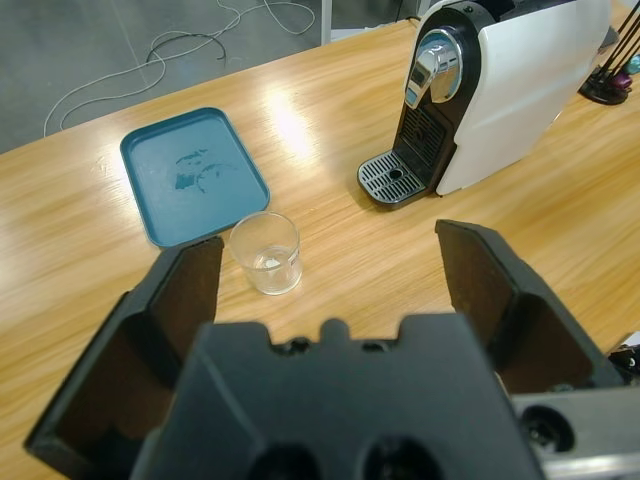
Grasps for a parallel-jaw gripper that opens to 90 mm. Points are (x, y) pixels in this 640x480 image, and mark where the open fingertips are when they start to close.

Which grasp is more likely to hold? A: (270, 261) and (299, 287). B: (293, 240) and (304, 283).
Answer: A

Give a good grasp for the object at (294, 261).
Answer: [[237, 283], [310, 264]]

